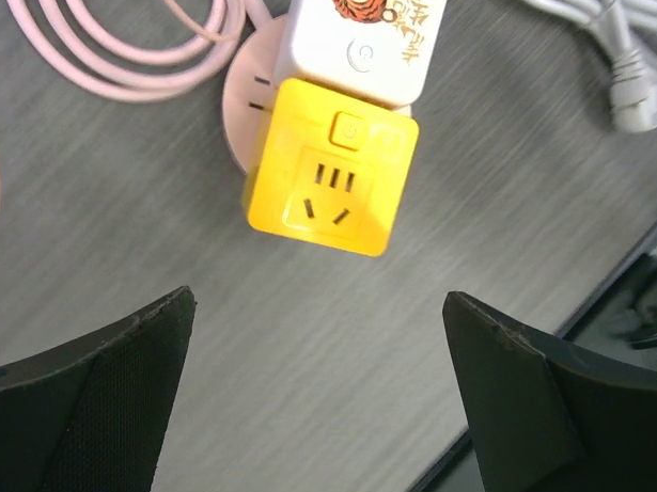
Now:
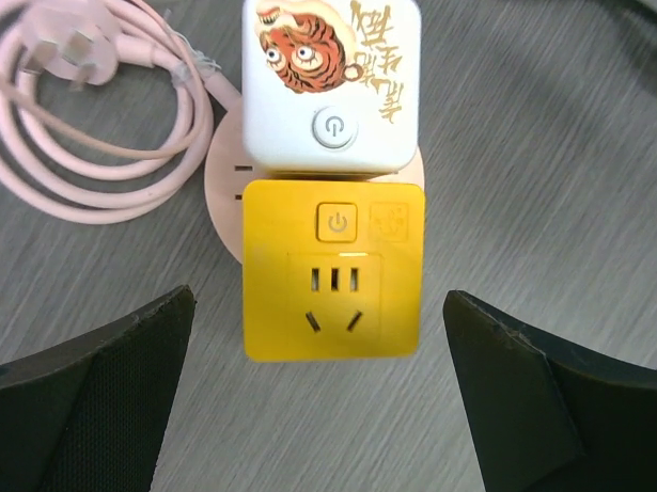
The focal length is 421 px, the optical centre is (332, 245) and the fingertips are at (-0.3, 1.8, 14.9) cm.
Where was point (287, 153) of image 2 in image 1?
[322, 65]
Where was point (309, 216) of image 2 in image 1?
[327, 119]
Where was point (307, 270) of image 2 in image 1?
[315, 164]
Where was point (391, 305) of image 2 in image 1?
[372, 212]
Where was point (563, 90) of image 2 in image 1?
[529, 98]
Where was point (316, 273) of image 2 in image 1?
[321, 169]
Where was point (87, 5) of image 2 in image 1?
out of view
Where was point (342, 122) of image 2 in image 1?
[372, 52]
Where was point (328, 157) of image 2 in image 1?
[353, 78]
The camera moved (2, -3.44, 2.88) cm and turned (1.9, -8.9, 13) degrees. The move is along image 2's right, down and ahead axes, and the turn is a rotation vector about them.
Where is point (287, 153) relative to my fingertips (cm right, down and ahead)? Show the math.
In image 1: (322, 65)
Lens distortion: small
Without the rotation = (322, 65) rotated by (-1.9, 8.9, -13) degrees = (348, 80)
Parallax in y = 80 - 153 = -73 px
Pixels from centre = 80 - 245 = -165 px
Depth = (focal length * move down - pixels from centre * move ahead) / parallax = (421 * (-3.44) - (-165) * 2.88) / (-73) = (-1448.24 - (-475.2)) / (-73) = -973.04 / (-73) = 13.3 cm
Right of the camera = (x - centre x) * depth / focal length = (287 - 332) * 13.3 / 421 = -1.4 cm
Down from the camera = (y - centre y) * depth / focal length = (153 - 245) * 13.3 / 421 = -2.9 cm
Offset = (right, down, depth) - fingertips = (-1.4, -2.9, 13.3) - (-0.3, 1.8, 14.9) = (-1.1, -4.7, -1.6) cm
Between the fingers? no
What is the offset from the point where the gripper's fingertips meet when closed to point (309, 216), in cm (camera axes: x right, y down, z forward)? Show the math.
In image 1: (327, 119)
Lens distortion: small
Without the rotation = (327, 119) rotated by (-1.9, 8.9, -13) degrees = (365, 130)
Parallax in y = 130 - 216 = -86 px
Pixels from centre = 130 - 245 = -115 px
Depth = (focal length * move down - pixels from centre * move ahead) / parallax = (421 * (-3.44) - (-115) * 2.88) / (-86) = (-1448.24 - (-331.2)) / (-86) = -1117.04 / (-86) = 13.0 cm
Right of the camera = (x - centre x) * depth / focal length = (309 - 332) * 13.0 / 421 = -0.7 cm
Down from the camera = (y - centre y) * depth / focal length = (216 - 245) * 13.0 / 421 = -0.9 cm
Offset = (right, down, depth) - fingertips = (-0.7, -0.9, 13.0) - (-0.3, 1.8, 14.9) = (-0.4, -2.7, -1.9) cm
Between the fingers? no
